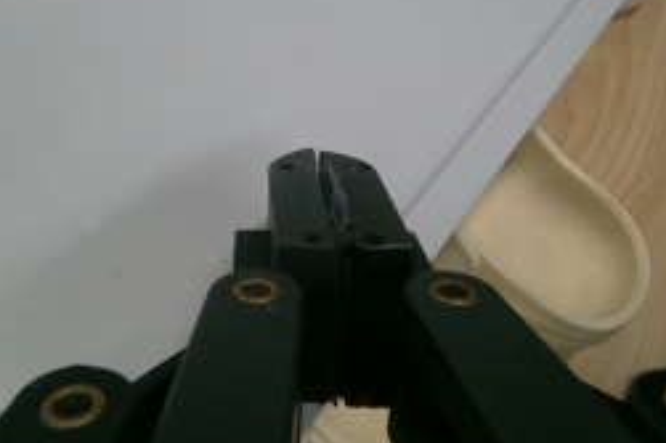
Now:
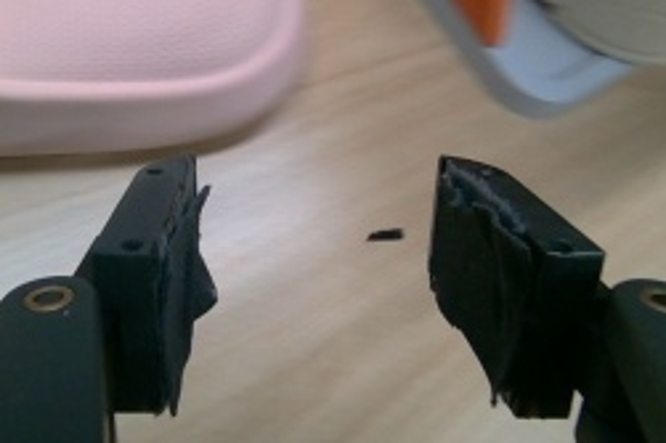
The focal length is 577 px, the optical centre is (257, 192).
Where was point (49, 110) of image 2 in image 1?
out of view
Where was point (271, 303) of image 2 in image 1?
out of view
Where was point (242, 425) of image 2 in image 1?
out of view
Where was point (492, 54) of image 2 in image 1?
out of view
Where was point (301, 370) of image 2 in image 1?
out of view
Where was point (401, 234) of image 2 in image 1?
out of view
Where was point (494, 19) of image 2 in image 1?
out of view
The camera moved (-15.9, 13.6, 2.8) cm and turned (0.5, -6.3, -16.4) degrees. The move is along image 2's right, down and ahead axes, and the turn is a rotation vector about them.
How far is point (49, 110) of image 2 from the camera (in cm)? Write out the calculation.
Same point in image 1: out of view, so can't triangulate
Depth ≈ 14.8 cm
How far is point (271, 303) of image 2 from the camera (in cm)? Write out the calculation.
Same point in image 1: out of view, so can't triangulate
Depth ≈ 16.9 cm
